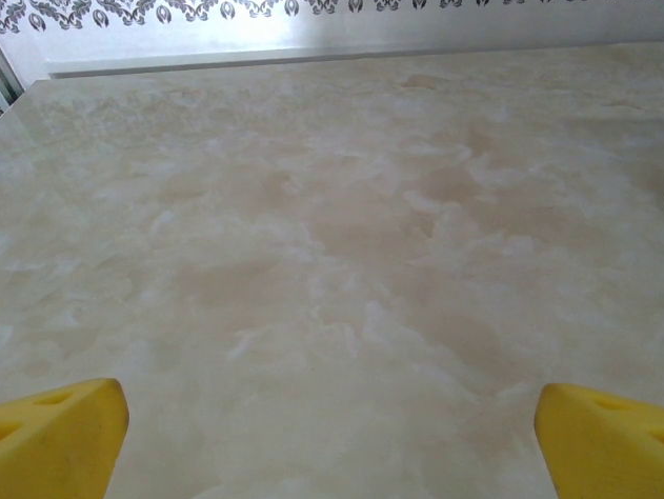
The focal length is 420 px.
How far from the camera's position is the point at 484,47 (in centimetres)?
41.6

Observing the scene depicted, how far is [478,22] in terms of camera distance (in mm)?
400

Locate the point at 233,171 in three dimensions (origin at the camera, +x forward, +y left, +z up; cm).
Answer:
(28.2, 6.7, 5.3)

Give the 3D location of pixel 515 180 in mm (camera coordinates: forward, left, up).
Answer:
(263, -116, 44)

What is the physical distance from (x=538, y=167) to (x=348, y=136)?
0.430ft

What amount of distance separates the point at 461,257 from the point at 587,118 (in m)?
0.185

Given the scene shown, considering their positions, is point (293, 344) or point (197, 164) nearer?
point (293, 344)

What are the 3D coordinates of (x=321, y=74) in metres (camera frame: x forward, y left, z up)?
(0.378, 0.010, 0.160)

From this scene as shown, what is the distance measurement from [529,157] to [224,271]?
213 mm

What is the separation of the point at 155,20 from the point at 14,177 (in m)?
0.201

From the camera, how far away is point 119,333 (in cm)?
19.5

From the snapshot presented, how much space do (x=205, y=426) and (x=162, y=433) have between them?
0.056ft

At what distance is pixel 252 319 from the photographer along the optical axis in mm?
198

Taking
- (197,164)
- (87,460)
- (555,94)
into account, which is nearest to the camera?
(87,460)

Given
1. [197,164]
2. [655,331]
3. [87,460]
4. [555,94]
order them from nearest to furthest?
1. [87,460]
2. [655,331]
3. [197,164]
4. [555,94]

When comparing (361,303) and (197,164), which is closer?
(361,303)

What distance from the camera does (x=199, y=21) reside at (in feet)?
1.273

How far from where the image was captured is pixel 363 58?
408 mm

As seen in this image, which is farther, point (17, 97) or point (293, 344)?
point (17, 97)

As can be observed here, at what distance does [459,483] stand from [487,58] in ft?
1.223

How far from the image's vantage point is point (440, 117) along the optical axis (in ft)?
1.048

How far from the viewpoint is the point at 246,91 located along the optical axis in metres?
0.362

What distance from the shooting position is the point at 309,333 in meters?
0.192
